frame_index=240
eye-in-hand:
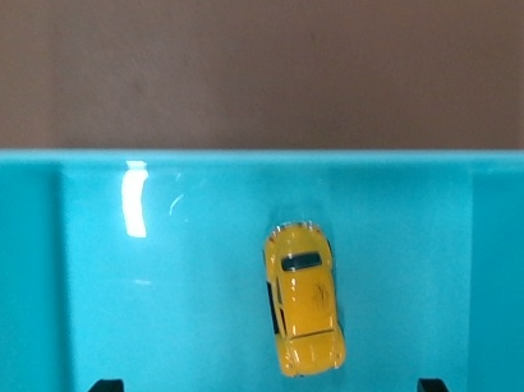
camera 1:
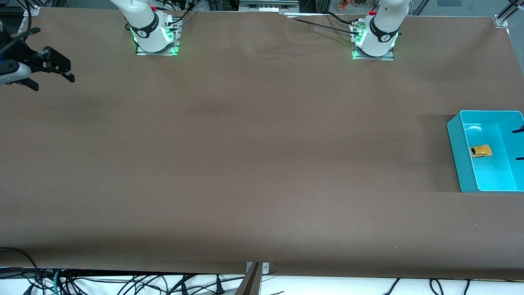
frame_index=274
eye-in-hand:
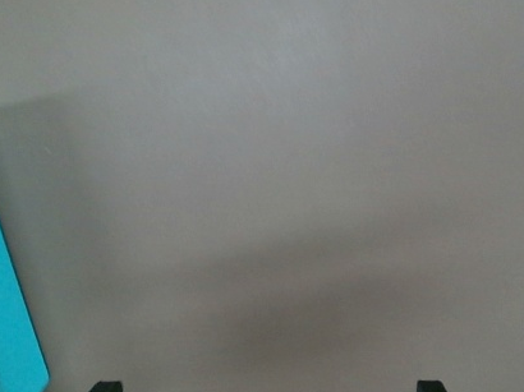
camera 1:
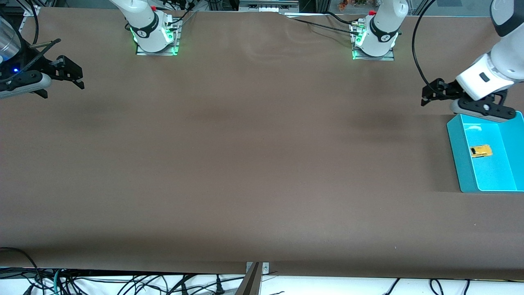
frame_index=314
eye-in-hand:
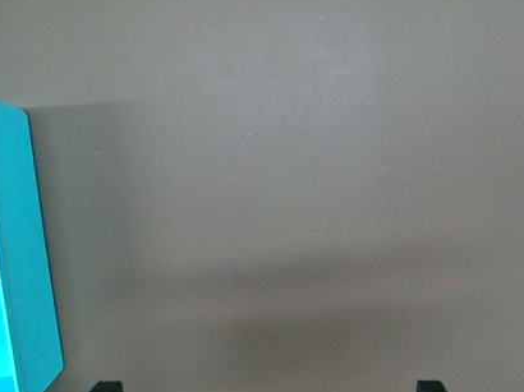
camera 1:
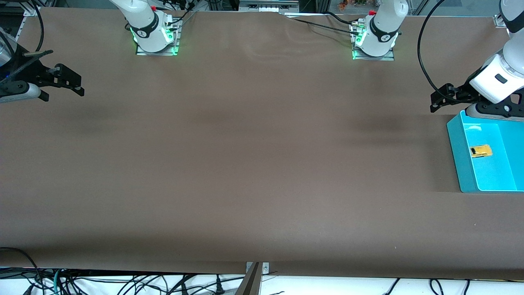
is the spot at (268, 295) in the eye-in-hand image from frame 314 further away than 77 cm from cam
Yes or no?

no

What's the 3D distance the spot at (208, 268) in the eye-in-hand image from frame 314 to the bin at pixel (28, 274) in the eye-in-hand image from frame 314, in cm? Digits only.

18.2

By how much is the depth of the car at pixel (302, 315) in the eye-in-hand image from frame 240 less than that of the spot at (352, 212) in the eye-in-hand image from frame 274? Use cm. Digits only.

20.8

